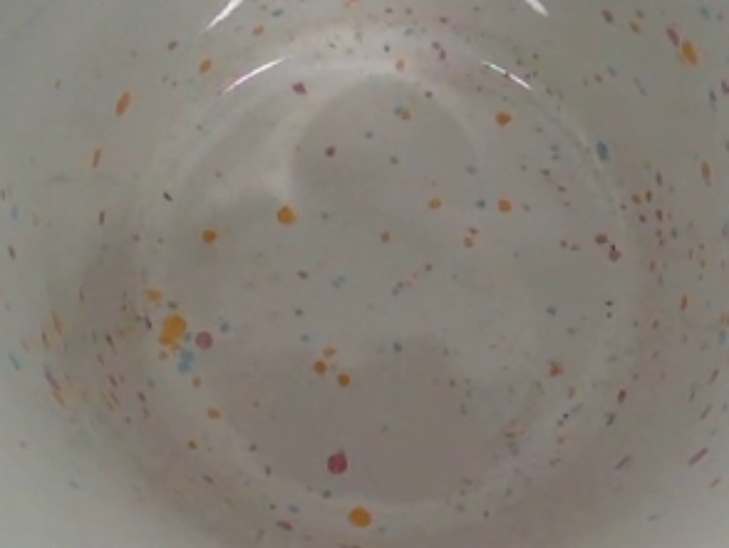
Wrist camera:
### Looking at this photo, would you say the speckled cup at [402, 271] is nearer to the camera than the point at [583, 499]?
No

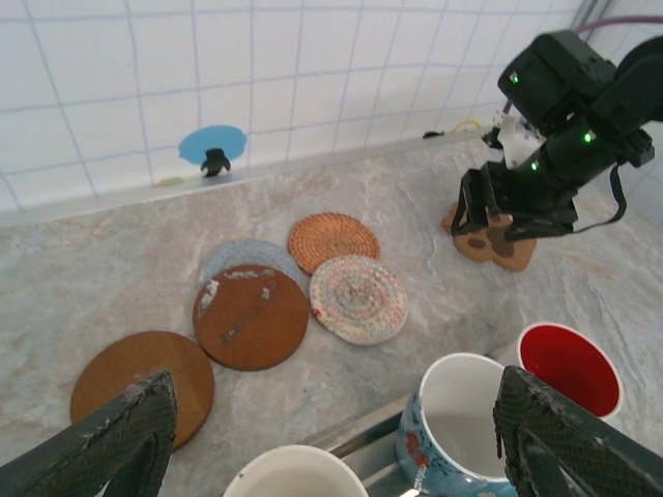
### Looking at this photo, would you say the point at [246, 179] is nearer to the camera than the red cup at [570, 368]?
No

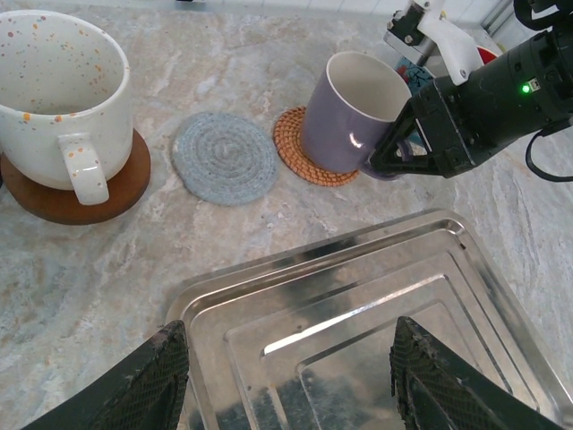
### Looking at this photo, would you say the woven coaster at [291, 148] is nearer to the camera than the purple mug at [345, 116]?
No

